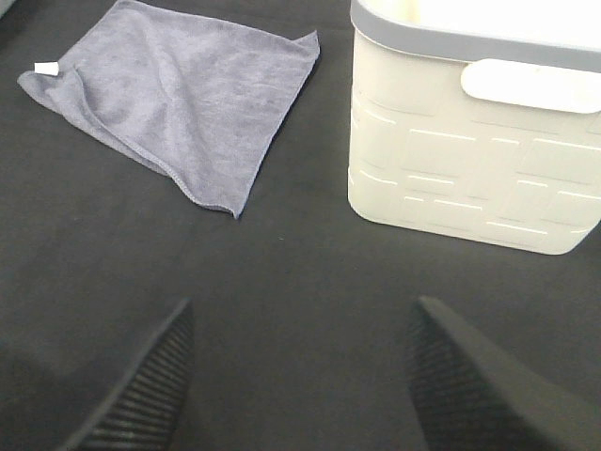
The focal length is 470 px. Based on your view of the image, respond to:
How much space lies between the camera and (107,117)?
0.546 m

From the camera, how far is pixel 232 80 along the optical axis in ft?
1.960

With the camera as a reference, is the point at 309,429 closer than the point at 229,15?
Yes

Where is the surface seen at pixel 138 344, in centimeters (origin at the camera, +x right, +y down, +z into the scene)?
(-3.2, 2.4, 9.5)

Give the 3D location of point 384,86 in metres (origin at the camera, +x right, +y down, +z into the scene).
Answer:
(0.059, -0.098, 0.329)

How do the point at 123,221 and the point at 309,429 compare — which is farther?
the point at 123,221

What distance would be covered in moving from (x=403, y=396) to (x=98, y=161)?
38.2 cm

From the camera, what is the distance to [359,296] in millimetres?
410

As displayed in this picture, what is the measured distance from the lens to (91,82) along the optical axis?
587 millimetres

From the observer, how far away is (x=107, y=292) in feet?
1.339

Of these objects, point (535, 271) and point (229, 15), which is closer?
point (535, 271)

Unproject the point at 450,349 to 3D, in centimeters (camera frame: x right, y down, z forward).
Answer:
(3.1, 2.5, 9.8)

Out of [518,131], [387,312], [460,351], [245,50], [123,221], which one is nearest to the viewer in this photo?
[460,351]

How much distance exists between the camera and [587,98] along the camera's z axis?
295 mm

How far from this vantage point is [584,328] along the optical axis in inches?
15.61

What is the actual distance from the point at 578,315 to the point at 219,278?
0.308m

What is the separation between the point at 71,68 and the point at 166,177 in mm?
240

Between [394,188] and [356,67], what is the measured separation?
11.8cm

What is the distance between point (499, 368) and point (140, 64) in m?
0.627

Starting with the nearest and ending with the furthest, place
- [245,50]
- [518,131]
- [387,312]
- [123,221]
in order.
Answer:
[518,131] → [387,312] → [123,221] → [245,50]

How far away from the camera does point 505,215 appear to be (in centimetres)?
40.8

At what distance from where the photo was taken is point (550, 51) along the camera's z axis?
277mm

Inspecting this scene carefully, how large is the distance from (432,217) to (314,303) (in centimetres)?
13.4
